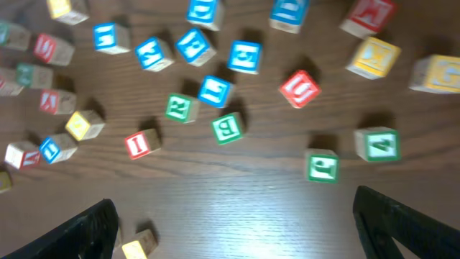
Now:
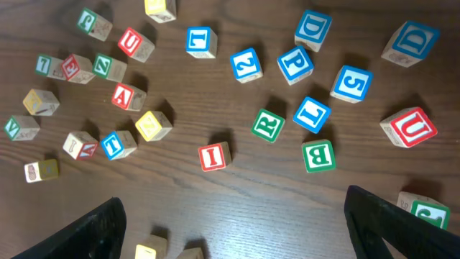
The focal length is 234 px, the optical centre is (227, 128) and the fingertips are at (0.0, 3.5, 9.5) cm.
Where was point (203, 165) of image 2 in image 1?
[130, 154]
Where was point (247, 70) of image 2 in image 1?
[153, 58]
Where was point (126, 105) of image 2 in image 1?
[55, 109]
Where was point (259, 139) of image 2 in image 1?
[175, 121]
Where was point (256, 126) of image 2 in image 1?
[169, 110]
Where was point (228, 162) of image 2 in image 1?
[156, 147]
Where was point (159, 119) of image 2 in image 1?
[88, 117]
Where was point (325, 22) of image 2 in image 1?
[214, 2]
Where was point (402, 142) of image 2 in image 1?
[294, 103]
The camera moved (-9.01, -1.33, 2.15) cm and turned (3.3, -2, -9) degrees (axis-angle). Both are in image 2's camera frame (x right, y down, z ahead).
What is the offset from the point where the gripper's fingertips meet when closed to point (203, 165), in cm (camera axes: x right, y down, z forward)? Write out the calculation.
Match in image 1: (130, 154)
Lens distortion: small
Corrected for the turn = (130, 154) rotated by (-3.3, 2, 9) degrees = (135, 152)
Disparity in x = 135 - 203 = -68 px
Pixels from centre = 135 - 227 = -92 px
Depth = (focal length * move right - pixels from centre * move ahead) / disparity = (234 * (-9.01) - (-92) * 2.15) / (-68) = (-2108.34 - (-197.8)) / (-68) = -1910.54 / (-68) = 28.1 cm
Right of the camera = (x - centre x) * depth / focal length = (203 - 227) * 28.1 / 234 = -2.9 cm
Down from the camera = (y - centre y) * depth / focal length = (165 - 128) * 28.1 / 234 = 4.4 cm
From the fingertips = (right, down, depth) - fingertips = (-2.9, 4.4, 28.1) - (0.0, 3.5, 9.5) = (-2.9, 0.9, 18.6) cm
Would closing now pinch that exact spot? no
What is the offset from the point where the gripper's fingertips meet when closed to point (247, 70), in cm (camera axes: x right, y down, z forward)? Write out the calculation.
Match in image 1: (153, 58)
Lens distortion: small
Corrected for the turn = (153, 58) rotated by (-3.3, 2, 9) degrees = (173, 63)
Disparity in x = 173 - 247 = -74 px
Pixels from centre = 173 - 227 = -54 px
Depth = (focal length * move right - pixels from centre * move ahead) / disparity = (234 * (-9.01) - (-54) * 2.15) / (-74) = (-2108.34 - (-116.1)) / (-74) = -1992.24 / (-74) = 26.9 cm
Right of the camera = (x - centre x) * depth / focal length = (247 - 227) * 26.9 / 234 = 2.3 cm
Down from the camera = (y - centre y) * depth / focal length = (70 - 128) * 26.9 / 234 = -6.7 cm
From the fingertips = (right, down, depth) - fingertips = (2.3, -6.7, 26.9) - (0.0, 3.5, 9.5) = (2.3, -10.2, 17.4) cm
Would closing now pinch that exact spot? no
